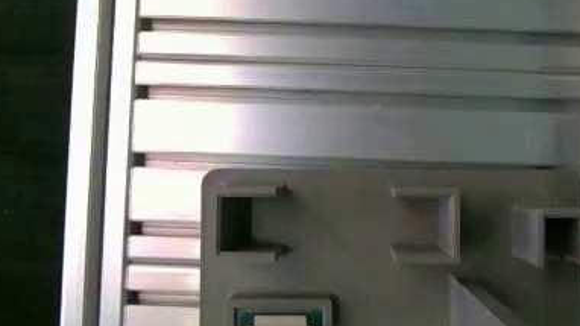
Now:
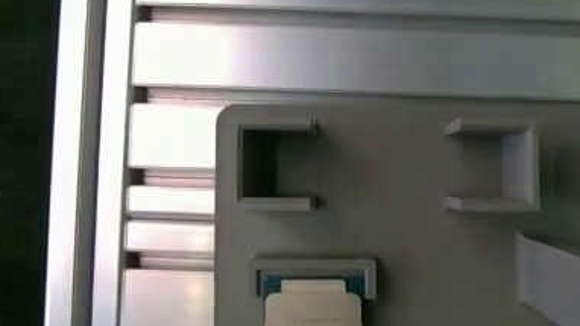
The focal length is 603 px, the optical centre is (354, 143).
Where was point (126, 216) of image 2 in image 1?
[127, 260]
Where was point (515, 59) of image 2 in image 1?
[450, 130]
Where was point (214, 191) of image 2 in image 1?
[200, 241]
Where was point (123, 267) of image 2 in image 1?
[124, 304]
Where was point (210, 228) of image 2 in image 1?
[196, 271]
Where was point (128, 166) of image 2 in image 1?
[128, 219]
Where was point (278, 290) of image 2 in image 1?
[252, 324]
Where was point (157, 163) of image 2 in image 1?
[153, 216]
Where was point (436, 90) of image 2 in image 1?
[384, 156]
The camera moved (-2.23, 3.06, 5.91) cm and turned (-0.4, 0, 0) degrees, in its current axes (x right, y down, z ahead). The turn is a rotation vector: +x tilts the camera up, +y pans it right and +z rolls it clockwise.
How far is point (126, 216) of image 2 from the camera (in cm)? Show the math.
Same point in image 1: (127, 260)
Lens distortion: small
With the camera's turn undone = (127, 260) rotated by (0.4, 0, 0) degrees = (127, 256)
Parallax in y = 256 − 216 = 40 px
Pixels from centre = 256 − 143 = 113 px
Depth = (focal length × move down − pixels from centre × move ahead) ÷ parallax = (603 × 3.06 − 113 × 5.91) ÷ 40 = (1845.18 − 667.83) ÷ 40 = 1177.35 ÷ 40 = 29.4 cm
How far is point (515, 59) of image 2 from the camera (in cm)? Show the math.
Same point in image 1: (450, 130)
Lens distortion: small
With the camera's turn undone = (450, 130) rotated by (0.4, 0, 0) degrees = (450, 126)
Parallax in y = 126 − 59 = 67 px
Pixels from centre = 126 − 143 = -17 px
Depth = (focal length × move down − pixels from centre × move ahead) ÷ parallax = (603 × 3.06 − (-17) × 5.91) ÷ 67 = (1845.18 − (-100.47)) ÷ 67 = 1945.65 ÷ 67 = 29.0 cm
